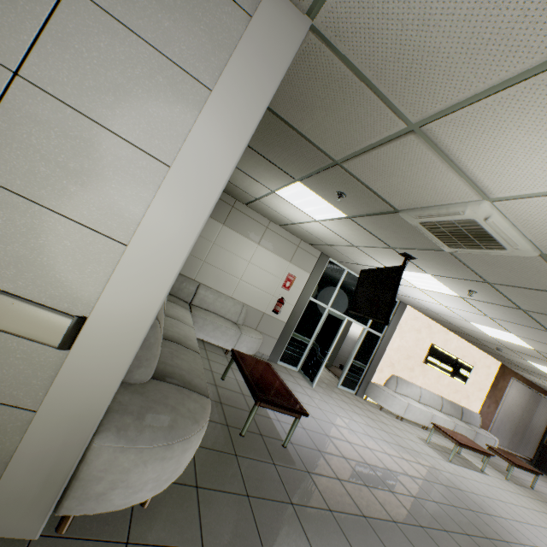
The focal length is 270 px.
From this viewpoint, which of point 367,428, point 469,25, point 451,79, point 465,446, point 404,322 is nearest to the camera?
point 469,25

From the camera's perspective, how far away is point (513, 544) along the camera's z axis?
13.5 ft

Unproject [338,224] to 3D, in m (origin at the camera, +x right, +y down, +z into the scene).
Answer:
(1.13, -0.85, 4.75)

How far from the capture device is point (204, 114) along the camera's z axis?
1497 millimetres

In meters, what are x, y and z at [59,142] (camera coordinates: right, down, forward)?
(-1.03, -0.63, 1.32)

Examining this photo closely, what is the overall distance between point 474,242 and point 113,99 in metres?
3.46

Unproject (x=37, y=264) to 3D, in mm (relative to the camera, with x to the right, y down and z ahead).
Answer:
(-1164, -44, 1348)

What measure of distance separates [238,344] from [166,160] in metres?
5.13

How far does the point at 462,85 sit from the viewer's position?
1558 millimetres

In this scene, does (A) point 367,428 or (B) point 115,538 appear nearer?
(B) point 115,538

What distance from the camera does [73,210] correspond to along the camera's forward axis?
137cm

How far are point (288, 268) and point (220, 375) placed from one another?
3419 millimetres

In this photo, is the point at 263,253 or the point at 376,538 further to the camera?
the point at 263,253

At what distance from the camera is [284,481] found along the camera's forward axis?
9.57ft

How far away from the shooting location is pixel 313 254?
7.51 metres

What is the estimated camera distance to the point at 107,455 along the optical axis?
1538mm

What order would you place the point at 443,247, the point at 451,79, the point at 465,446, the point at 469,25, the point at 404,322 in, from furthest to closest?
the point at 404,322
the point at 465,446
the point at 443,247
the point at 451,79
the point at 469,25

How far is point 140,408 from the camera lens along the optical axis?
6.13ft

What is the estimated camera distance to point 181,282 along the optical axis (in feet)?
20.3

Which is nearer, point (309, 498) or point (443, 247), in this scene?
point (309, 498)

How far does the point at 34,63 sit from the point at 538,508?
438 inches

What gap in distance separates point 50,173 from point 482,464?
37.8ft

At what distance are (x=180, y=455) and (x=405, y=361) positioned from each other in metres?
8.97
